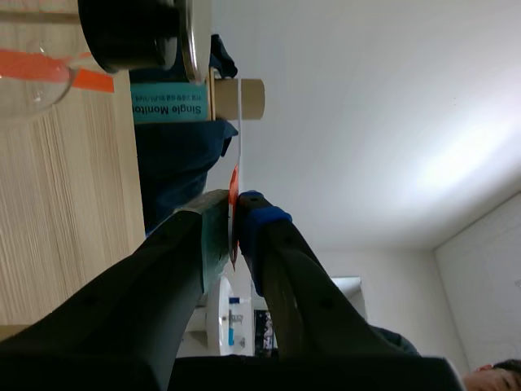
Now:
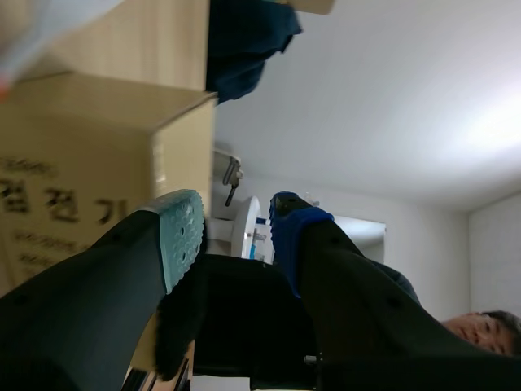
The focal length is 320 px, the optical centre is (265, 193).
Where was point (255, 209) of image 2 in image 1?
[226, 289]
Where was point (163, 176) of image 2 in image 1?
out of view
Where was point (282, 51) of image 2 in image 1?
[222, 155]
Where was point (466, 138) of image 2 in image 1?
[414, 187]
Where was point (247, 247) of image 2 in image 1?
[224, 332]
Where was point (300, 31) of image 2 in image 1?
[237, 132]
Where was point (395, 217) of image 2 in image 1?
[367, 269]
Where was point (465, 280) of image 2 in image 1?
[449, 319]
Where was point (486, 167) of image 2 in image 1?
[438, 208]
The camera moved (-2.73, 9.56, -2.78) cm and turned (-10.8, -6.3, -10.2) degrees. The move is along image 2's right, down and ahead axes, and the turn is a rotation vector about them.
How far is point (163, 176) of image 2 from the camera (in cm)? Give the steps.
Same point in image 1: out of view, so can't triangulate
Depth by eye ≈ 16.6 cm
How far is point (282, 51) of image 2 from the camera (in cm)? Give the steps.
Same point in image 1: (222, 155)
Lens distortion: small
With the camera's turn undone = (222, 155) rotated by (10.8, 6.3, 10.2) degrees = (269, 88)
Shift in y = 88 - 51 = 37 px
Pixels from centre = 88 - 193 = -105 px
Depth = (focal length * move down - pixels from centre * move ahead) / shift = (320 * 9.56 - (-105) * (-2.78)) / 37 = (3059.2 - 291.9) / 37 = 2767.3 / 37 = 74.8 cm
